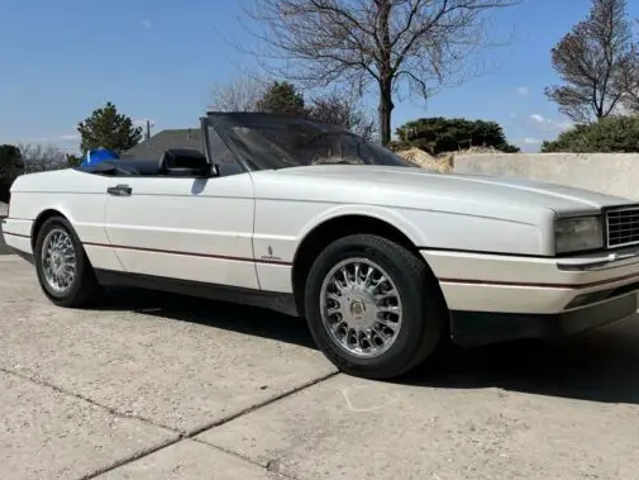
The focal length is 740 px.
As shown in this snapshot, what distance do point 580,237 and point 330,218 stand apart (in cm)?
128

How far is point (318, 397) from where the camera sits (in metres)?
3.70

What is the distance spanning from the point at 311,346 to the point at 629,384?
1870 mm

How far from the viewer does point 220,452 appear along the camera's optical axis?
119 inches

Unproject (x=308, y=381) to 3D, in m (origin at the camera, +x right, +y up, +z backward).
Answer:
(-0.06, -0.76, -3.94)

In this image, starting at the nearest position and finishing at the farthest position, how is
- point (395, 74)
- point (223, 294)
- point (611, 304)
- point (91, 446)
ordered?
1. point (91, 446)
2. point (611, 304)
3. point (223, 294)
4. point (395, 74)

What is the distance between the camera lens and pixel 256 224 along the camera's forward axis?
4307 mm

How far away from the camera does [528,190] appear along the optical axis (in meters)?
3.78

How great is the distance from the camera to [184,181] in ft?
15.6

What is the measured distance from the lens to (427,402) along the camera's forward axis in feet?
11.8

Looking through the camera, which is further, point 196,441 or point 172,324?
point 172,324

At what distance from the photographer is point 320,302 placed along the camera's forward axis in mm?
4080

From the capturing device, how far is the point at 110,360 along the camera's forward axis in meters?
4.32

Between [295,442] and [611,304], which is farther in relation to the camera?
[611,304]

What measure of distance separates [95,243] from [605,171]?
14.1 ft

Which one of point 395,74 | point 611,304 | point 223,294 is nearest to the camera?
point 611,304

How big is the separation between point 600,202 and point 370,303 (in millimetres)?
1309

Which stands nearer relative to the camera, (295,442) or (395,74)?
(295,442)

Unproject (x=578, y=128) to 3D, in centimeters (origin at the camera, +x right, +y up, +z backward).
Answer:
(355, 152, -1008)

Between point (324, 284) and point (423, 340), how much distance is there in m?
0.66

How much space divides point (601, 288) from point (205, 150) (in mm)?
2573

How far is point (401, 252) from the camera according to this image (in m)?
3.73

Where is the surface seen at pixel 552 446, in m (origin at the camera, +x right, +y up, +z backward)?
(0.98, -0.87, -3.09)
